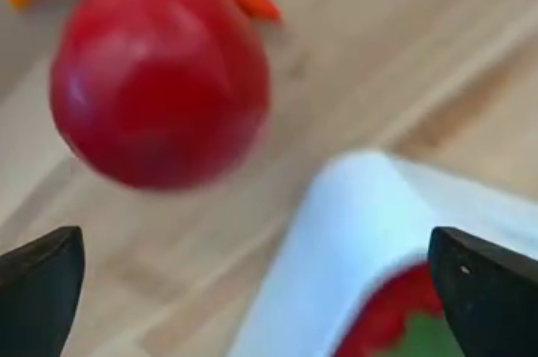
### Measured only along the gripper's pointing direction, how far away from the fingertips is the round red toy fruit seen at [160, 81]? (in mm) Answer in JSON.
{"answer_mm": 33}

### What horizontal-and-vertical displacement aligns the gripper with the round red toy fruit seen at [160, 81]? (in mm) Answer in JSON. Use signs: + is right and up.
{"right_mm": -26, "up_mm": 33}

